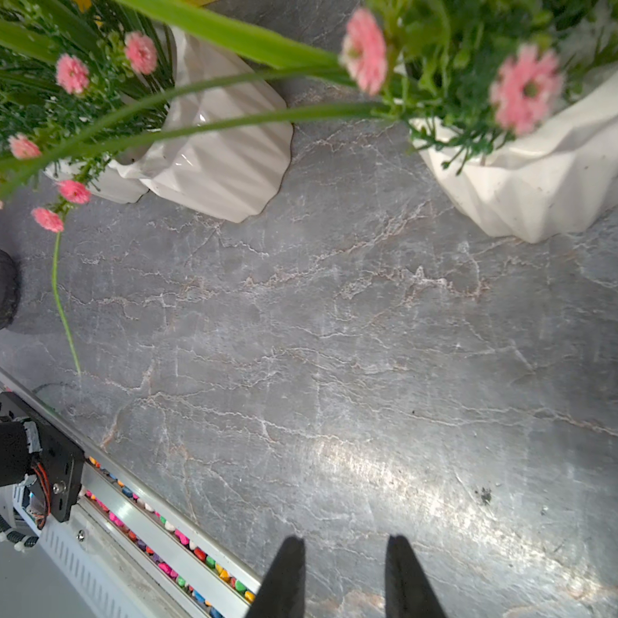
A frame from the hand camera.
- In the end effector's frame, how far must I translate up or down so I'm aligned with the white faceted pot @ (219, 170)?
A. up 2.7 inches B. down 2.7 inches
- A. up 2.7 inches
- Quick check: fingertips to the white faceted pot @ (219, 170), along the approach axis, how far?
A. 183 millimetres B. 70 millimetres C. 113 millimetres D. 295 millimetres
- A. 183 millimetres
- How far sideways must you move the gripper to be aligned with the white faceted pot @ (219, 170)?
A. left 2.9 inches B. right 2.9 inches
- A. left 2.9 inches
